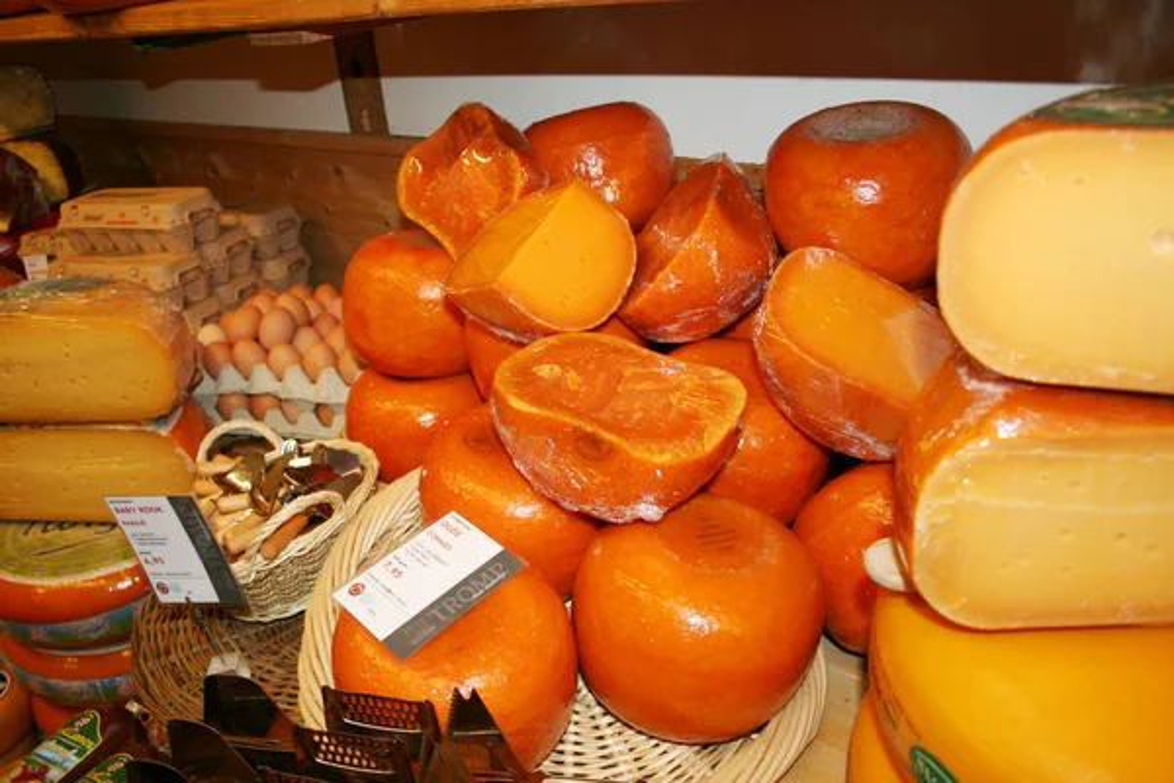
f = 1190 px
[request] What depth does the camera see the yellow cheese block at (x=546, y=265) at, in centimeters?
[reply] 68.6cm from the camera.
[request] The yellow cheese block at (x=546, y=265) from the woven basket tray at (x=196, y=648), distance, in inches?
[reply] Roughly 15.2in in a straight line.
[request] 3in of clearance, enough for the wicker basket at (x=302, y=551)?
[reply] No
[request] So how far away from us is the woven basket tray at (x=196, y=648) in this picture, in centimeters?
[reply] 83.5cm.
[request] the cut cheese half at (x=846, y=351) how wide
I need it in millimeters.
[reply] Probably around 119mm.
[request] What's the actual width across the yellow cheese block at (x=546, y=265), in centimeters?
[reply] It's about 11.2cm across.
